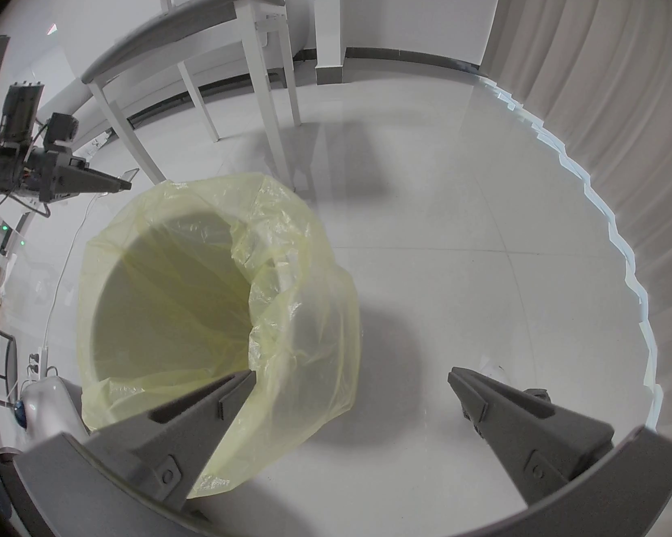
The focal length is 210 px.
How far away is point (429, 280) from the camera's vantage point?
38.8cm

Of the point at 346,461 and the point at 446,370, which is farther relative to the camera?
the point at 446,370

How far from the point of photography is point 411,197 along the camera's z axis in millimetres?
489

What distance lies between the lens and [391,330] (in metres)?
0.353

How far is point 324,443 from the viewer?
10.85 inches

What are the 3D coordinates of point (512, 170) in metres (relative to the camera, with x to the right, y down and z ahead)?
(0.608, -0.345, 0.543)

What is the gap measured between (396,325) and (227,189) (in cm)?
32.4

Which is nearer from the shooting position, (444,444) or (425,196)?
(444,444)

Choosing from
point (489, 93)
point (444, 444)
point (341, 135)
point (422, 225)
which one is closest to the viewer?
point (444, 444)

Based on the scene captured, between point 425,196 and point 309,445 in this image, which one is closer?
point 309,445

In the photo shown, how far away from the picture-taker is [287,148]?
2.031 ft

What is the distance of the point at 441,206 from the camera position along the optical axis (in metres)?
0.471

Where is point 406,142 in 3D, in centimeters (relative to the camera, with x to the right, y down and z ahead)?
(22.4, -41.1, 60.3)

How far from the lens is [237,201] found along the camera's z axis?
0.457ft

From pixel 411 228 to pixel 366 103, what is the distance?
69.4cm

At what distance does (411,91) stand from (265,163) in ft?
2.847

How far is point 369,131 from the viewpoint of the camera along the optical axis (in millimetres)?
642

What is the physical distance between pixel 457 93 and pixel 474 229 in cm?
107.9

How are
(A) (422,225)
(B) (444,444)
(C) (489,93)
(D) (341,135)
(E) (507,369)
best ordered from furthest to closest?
(C) (489,93) → (D) (341,135) → (A) (422,225) → (E) (507,369) → (B) (444,444)

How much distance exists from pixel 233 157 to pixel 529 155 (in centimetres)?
114.6

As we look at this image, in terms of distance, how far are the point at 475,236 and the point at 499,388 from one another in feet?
1.543

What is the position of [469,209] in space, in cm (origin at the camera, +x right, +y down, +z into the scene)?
(33.9, -15.1, 46.4)

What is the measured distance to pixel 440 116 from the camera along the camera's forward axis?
2.296ft
